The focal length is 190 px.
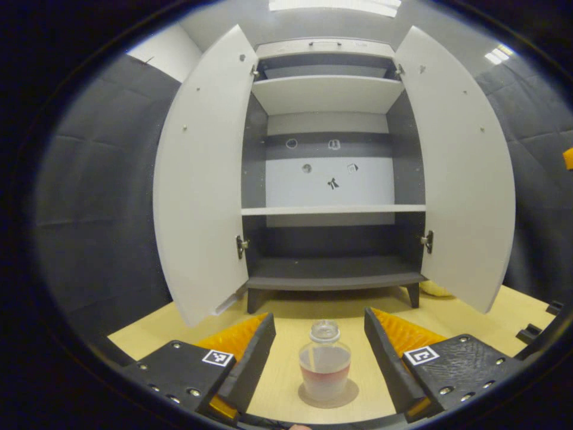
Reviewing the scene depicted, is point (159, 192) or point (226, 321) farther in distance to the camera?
point (226, 321)

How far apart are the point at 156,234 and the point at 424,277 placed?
0.56 metres

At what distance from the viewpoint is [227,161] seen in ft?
1.30

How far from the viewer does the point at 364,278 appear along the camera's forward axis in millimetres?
419

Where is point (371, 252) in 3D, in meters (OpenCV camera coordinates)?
(0.305, 0.155, 0.629)

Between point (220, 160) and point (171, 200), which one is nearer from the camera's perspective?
point (171, 200)

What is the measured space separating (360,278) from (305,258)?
23.1 cm

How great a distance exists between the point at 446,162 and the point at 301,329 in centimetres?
56.1

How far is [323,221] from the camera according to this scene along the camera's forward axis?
0.66 metres

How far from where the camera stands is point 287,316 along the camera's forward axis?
1.524 feet

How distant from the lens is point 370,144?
2.168 ft

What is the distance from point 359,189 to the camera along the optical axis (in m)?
0.69

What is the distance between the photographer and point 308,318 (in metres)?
0.45

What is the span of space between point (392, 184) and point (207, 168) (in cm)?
65.7

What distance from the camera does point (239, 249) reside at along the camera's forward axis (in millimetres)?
434

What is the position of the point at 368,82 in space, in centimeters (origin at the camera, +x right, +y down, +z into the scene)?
(23.7, -48.5, 42.2)

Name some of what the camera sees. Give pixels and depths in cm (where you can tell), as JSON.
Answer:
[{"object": "cabinet leg", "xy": [413, 295], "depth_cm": 39.7}, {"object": "clear bottle", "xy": [323, 361]}, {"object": "round brown coaster", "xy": [349, 396]}]
